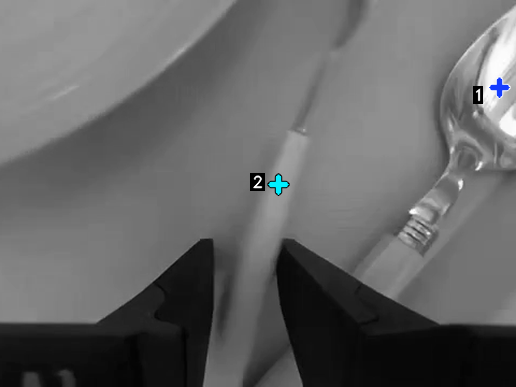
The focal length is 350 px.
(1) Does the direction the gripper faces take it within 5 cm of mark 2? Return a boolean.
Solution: True
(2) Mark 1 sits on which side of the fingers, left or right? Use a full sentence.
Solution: To line up with mark 1, the gripper must shift right.
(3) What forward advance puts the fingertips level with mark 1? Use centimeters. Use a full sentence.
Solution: For the fingertips to be even with mark 1, the arm must advance 1.6 cm.
